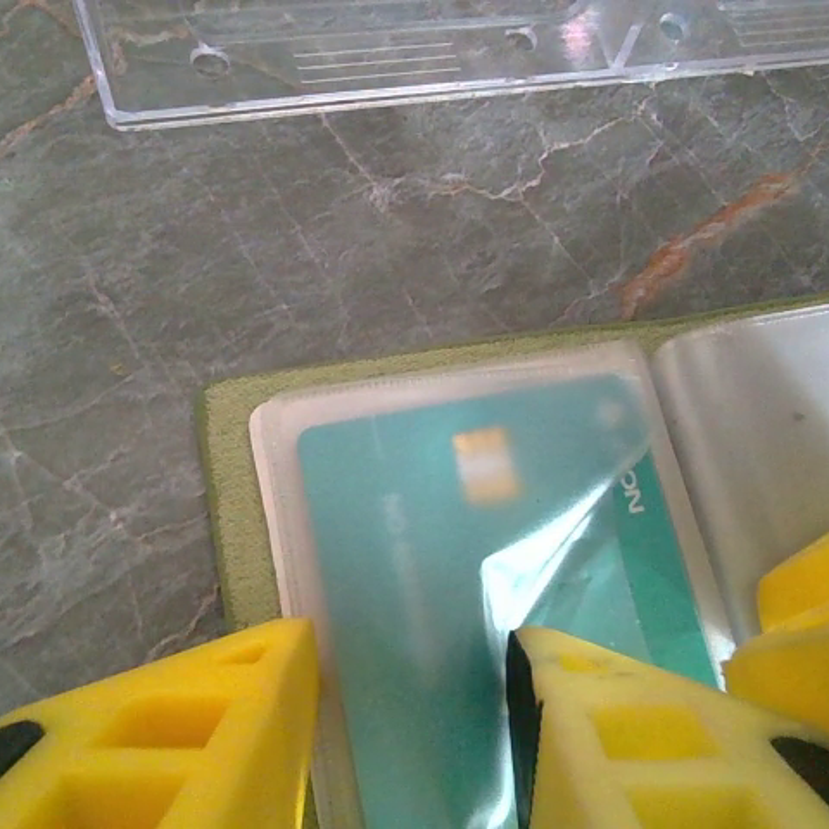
How far are you from the card holder at (234, 501)? Measure from the fingertips. Reply in plain English.
Answer: Distance is 3.6 centimetres.
Operator here: in the gripper camera, should I jog up or down to aim at the teal credit card at (415, 518)? Reply in plain English.
Answer: I'd say up.
how far do I still have to push forward to be even with the teal credit card at (415, 518)
Reply in plain English.
Answer: 1.4 centimetres.
